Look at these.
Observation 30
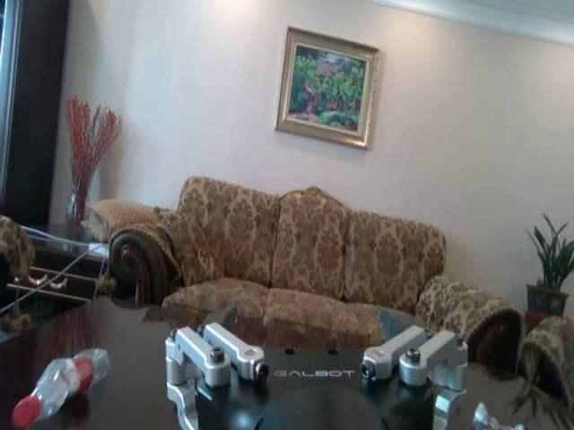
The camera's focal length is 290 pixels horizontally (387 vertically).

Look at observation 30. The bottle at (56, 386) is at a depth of 0.5 m.
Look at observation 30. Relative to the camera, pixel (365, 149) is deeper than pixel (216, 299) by 1.0 m.
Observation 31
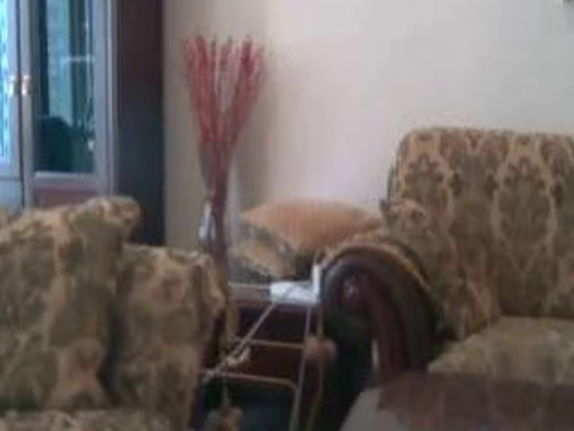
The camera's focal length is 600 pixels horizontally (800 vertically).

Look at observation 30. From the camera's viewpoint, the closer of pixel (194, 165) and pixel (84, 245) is pixel (84, 245).
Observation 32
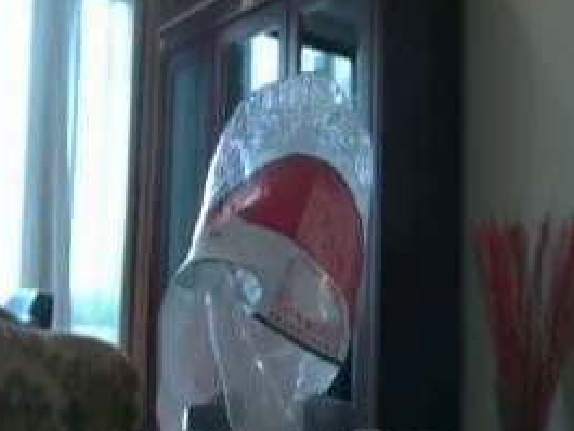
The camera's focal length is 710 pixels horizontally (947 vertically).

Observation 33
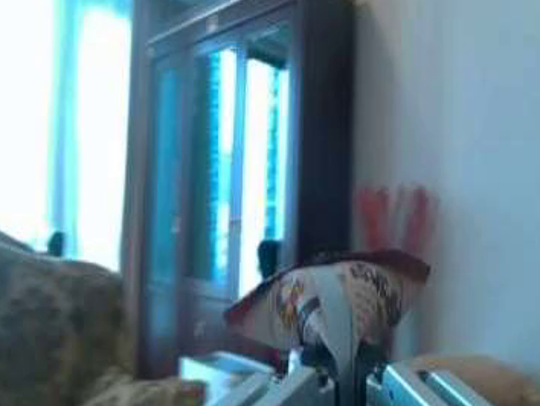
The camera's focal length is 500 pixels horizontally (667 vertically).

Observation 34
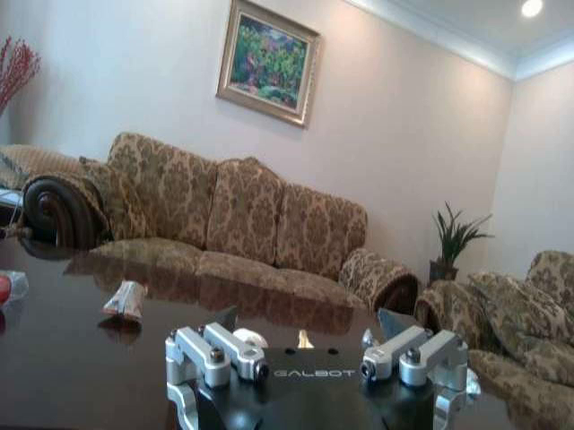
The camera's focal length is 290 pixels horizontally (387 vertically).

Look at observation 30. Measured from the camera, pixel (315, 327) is 1.5 m away.
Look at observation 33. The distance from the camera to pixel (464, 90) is 2.1 m.
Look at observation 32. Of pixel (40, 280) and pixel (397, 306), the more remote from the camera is pixel (40, 280).
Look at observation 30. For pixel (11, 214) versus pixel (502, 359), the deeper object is pixel (11, 214).
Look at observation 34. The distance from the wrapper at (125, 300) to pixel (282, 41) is 2.3 m.
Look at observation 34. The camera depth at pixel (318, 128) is 2.7 m.
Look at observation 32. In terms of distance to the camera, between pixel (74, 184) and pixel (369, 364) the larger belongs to pixel (74, 184).
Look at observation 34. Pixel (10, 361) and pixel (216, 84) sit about 2.2 m from each other.
